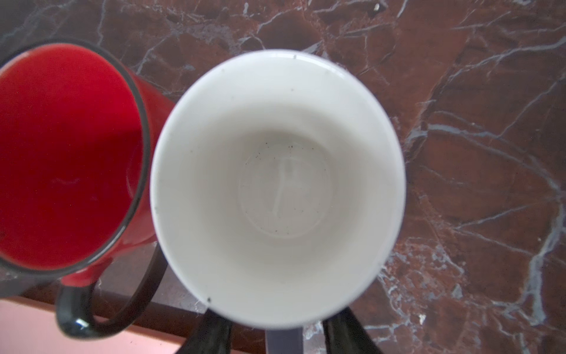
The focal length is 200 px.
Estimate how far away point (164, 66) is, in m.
0.170
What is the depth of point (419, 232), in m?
0.141
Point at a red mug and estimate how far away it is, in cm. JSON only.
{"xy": [83, 116], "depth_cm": 11.1}
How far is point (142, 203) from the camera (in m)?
0.074
